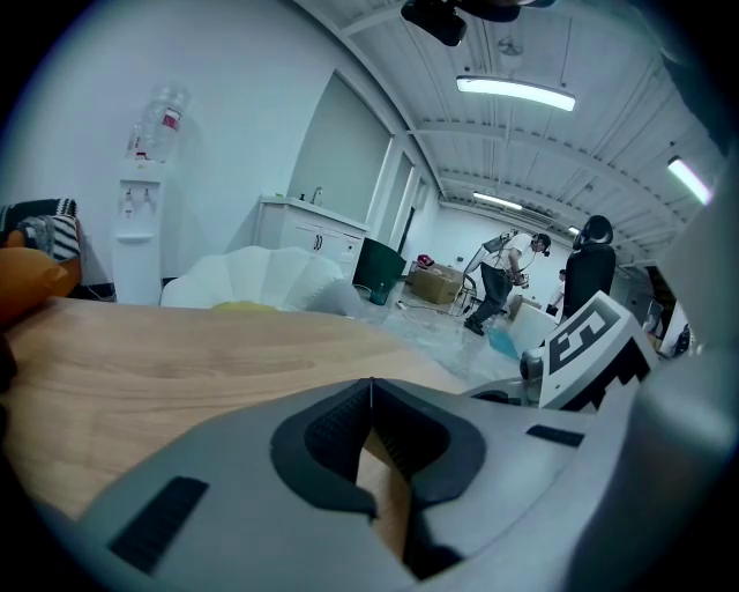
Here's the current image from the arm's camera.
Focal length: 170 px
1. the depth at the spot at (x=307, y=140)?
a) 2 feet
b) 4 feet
b
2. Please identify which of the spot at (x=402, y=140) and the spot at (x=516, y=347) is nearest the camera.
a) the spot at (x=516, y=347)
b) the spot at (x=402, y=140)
a
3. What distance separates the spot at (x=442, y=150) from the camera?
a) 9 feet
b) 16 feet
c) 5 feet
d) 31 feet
a
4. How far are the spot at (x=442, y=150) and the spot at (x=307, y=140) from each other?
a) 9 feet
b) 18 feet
a
